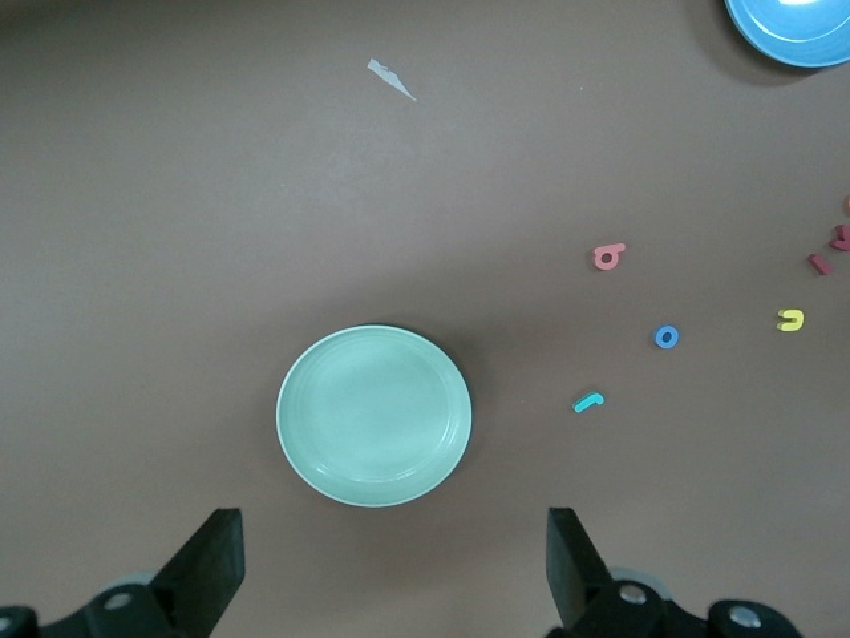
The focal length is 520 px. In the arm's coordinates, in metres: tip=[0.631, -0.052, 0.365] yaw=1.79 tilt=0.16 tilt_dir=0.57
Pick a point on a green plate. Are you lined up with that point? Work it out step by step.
Green plate: pixel (373, 404)
Spot straight below the gripper: (398, 300)
Offset right in the picture ≈ -0.029 m
Offset up in the picture ≈ -0.109 m
Picture right, in the arm's axes = (cos(yaw), sin(yaw)) = (cos(1.79), sin(1.79)) = (-0.217, 0.976)
Picture up, in the arm's axes = (-sin(yaw), cos(yaw)) = (-0.976, -0.217)
Move = offset right × picture right + offset up × picture up = -0.029 × (-0.217, 0.976) + (-0.109) × (-0.976, -0.217) = (0.113, -0.005) m
New position = tip + move = (0.631, -0.052) + (0.113, -0.005) = (0.744, -0.057) m
Distance to move = √(0.113² + (-0.005)²) = 0.113 m
Lined up (within 0.02 m)? 0.113 ≥ 0.02, so no
